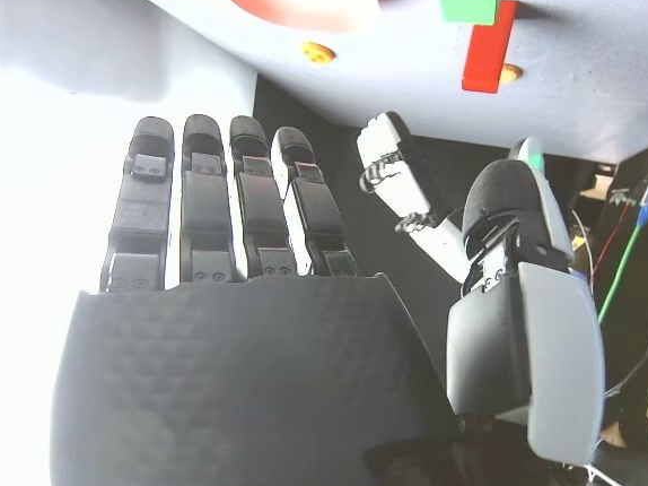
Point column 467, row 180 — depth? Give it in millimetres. The depth of point column 467, row 180 is 751 millimetres.
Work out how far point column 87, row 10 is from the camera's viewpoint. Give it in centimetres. From the lens, point column 87, row 10 is about 48.9 centimetres away.
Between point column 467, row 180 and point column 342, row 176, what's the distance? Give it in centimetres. Point column 342, row 176 lies at a distance from point column 467, row 180 of about 30.0 centimetres.
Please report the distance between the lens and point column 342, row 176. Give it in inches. Point column 342, row 176 is at a depth of 35.5 inches.
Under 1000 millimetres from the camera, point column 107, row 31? yes
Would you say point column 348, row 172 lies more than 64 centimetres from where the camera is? yes
